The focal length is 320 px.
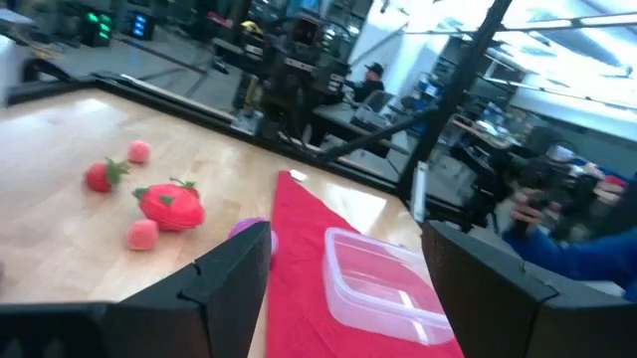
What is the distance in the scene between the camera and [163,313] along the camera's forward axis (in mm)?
47

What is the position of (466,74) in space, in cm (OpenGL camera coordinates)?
(32.1, 23.9, -70.8)

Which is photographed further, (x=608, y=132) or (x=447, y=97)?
(x=608, y=132)

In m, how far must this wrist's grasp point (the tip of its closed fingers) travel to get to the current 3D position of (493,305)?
0.05

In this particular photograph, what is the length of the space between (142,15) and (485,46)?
461.0cm

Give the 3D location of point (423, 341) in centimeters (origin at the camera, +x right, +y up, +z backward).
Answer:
(11.0, -17.2, -34.5)

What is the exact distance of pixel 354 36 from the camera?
391.2 centimetres

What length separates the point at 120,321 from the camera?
38 mm

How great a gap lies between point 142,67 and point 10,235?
4057 millimetres

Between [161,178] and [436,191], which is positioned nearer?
[161,178]

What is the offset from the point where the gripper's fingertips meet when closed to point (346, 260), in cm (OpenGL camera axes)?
(2.3, -8.1, -30.4)

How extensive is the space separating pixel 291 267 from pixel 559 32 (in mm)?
4566

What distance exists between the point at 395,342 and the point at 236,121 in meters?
0.58

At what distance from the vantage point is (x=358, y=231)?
538 millimetres

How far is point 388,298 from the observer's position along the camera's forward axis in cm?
40.1

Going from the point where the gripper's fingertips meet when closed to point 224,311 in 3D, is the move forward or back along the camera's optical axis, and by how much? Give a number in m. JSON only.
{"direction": "back", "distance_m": 0.042}

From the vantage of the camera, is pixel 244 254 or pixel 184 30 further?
pixel 184 30

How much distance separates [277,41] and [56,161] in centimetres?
34.8

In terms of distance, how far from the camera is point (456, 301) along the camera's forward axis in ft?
0.28

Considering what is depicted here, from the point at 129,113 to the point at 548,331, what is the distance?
2.280ft

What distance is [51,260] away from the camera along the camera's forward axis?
0.870ft

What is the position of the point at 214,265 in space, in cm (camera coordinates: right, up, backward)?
(-2.4, -1.9, -7.2)

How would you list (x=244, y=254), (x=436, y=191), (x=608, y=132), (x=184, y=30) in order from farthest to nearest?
(x=184, y=30) → (x=608, y=132) → (x=436, y=191) → (x=244, y=254)

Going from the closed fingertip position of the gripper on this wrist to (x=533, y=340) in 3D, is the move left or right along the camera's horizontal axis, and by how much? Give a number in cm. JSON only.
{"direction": "right", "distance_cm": 2.9}

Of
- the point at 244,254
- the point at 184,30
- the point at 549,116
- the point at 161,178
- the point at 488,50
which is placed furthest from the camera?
the point at 184,30

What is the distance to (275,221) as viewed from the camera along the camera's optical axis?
45.5 cm

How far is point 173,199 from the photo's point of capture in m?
0.34
